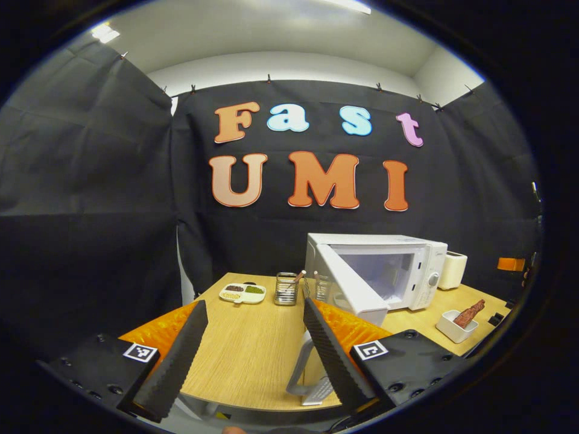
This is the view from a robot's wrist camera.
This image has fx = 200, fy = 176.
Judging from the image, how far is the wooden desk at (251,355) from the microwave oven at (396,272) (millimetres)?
Approximately 490 millimeters
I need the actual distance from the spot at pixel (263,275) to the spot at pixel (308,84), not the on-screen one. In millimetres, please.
Approximately 1409 millimeters
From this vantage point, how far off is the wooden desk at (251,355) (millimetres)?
Approximately 293 millimeters
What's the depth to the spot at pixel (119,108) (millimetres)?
Approximately 519 millimeters
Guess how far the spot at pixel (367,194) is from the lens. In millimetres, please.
Approximately 976 millimeters
